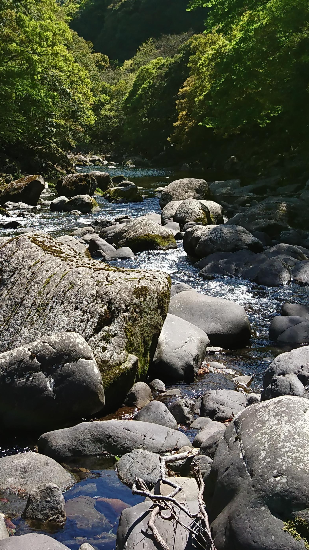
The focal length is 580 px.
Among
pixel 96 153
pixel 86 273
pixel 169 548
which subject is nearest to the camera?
pixel 169 548

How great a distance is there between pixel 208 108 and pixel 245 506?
2842 cm

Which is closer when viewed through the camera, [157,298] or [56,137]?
[157,298]

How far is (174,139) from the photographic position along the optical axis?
40.8m

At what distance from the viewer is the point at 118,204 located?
21657 millimetres

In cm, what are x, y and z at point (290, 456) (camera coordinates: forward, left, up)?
(365, -75, -100)

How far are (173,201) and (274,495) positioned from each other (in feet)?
51.5

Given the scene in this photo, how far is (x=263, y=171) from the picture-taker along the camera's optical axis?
93.2 feet

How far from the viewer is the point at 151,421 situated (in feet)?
18.1

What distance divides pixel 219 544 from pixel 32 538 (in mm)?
1069

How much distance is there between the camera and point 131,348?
6112 mm

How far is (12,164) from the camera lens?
28.3 m

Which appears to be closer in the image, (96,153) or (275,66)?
(275,66)

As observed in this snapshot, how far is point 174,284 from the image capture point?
32.6ft

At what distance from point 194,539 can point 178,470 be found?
3.42 ft

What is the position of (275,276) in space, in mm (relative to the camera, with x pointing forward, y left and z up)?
(11061, -2165, 29)

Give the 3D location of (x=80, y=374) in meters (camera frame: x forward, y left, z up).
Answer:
(5.35, 0.67, -0.86)

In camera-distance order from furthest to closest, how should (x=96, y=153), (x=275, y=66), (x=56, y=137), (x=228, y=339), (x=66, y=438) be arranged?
1. (x=96, y=153)
2. (x=56, y=137)
3. (x=275, y=66)
4. (x=228, y=339)
5. (x=66, y=438)

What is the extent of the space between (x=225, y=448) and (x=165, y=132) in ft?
147

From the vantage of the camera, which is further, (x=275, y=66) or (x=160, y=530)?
(x=275, y=66)

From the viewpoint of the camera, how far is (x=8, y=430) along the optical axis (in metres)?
5.42

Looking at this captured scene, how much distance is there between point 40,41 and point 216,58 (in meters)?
8.97

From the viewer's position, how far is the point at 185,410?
5775 mm
